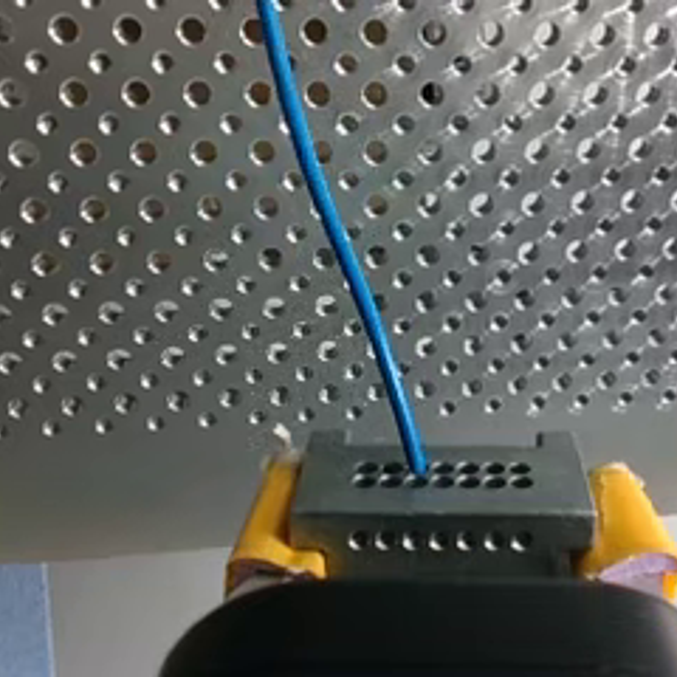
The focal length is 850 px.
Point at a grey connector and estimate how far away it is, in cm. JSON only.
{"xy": [432, 489], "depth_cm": 12.2}
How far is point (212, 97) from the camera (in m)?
0.292
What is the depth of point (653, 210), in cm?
33.6
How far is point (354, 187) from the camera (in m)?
0.314
